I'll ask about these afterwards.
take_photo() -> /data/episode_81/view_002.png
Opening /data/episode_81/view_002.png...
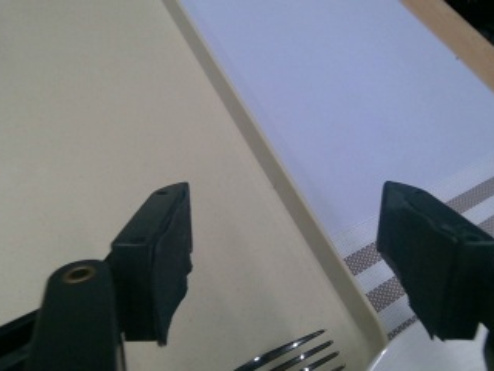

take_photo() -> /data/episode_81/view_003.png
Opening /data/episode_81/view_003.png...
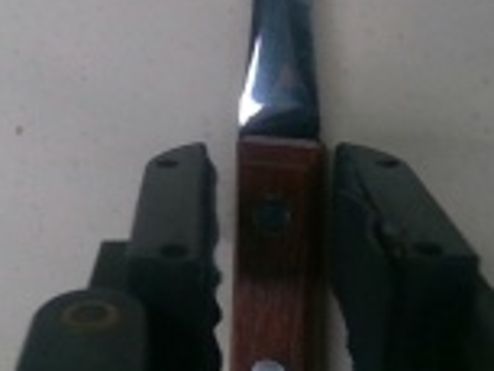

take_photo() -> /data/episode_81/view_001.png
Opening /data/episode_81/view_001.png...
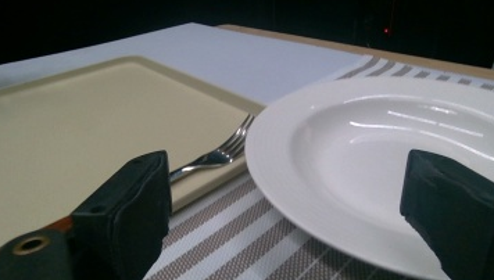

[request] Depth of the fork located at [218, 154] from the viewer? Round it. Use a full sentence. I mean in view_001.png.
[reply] The depth of the fork located at [218, 154] is 10 in.
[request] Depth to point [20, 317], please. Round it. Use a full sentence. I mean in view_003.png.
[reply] Point [20, 317] appears at a camera distance of 5 in.
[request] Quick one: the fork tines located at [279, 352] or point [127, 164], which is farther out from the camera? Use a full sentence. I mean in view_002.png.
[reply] Ranking point [127, 164] and the fork tines located at [279, 352] by depth, the farther comes out as point [127, 164].
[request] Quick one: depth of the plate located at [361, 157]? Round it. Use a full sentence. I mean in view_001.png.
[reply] The plate located at [361, 157] sits 9 in from the camera.
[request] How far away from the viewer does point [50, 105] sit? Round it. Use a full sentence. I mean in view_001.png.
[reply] Looking through the camera, point [50, 105] is about 15 in away.
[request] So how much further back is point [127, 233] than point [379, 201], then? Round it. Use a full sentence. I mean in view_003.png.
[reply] Taking point [379, 201] as the reference, point [127, 233] is farther away by 2 in.
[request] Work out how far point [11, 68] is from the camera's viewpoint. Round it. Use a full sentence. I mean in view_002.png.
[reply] From the look of it, point [11, 68] is 9 in from the camera.
